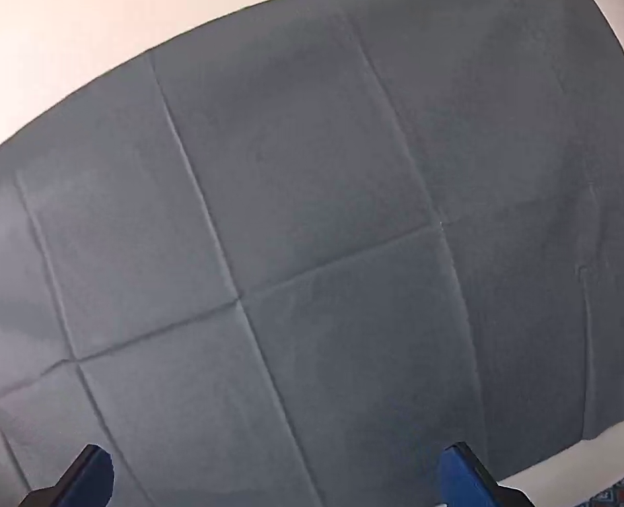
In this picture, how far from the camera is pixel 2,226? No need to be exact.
40 cm.
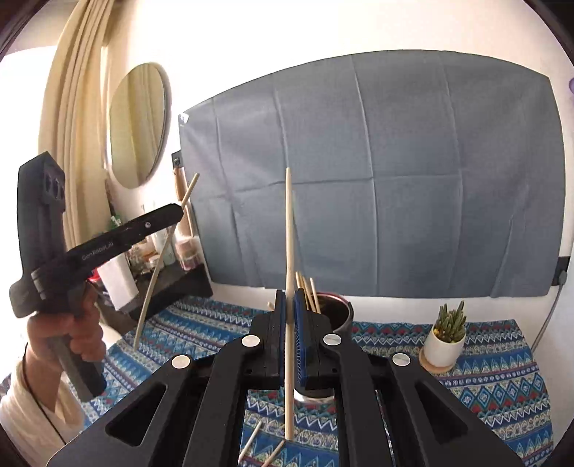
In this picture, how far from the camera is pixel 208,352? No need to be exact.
44 cm.
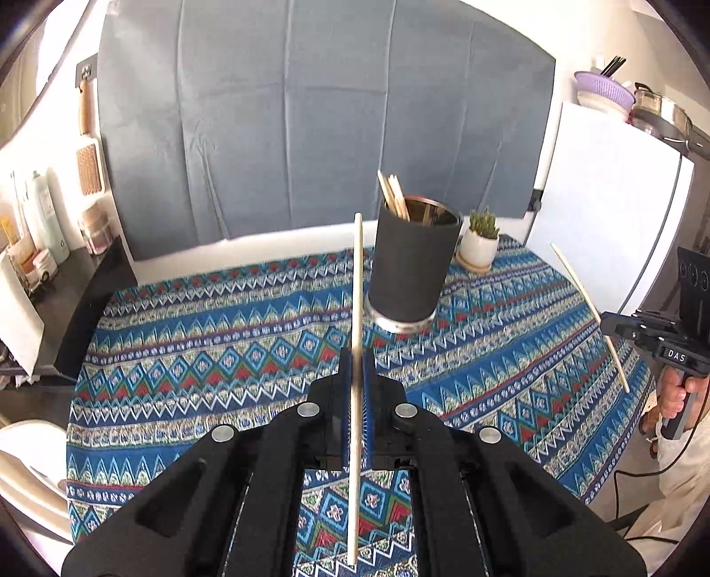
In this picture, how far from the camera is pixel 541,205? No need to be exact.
79 cm.
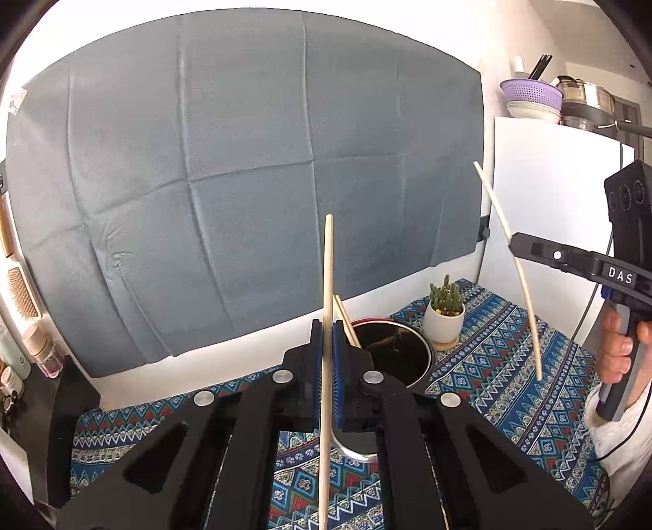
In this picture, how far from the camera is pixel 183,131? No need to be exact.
29 cm.
